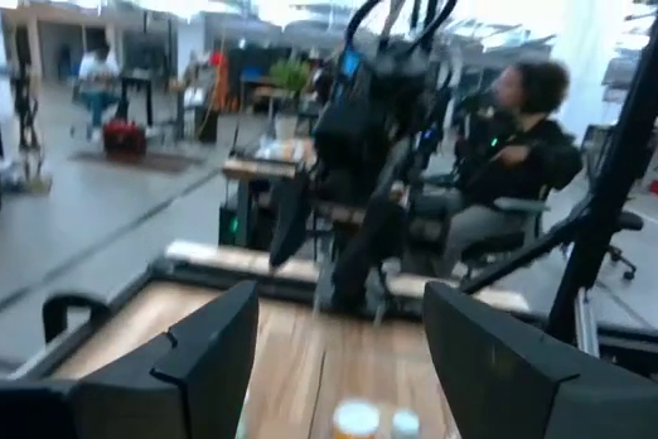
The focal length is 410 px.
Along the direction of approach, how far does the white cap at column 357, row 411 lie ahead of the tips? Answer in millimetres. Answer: Still 232 millimetres.
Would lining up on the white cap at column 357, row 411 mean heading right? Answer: Yes
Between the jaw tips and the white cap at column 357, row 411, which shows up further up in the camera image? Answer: The jaw tips are further up in the camera image.
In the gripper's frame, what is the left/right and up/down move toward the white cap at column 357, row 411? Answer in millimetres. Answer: Move 36 millimetres right and 261 millimetres down.
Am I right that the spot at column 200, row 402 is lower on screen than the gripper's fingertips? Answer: Yes.
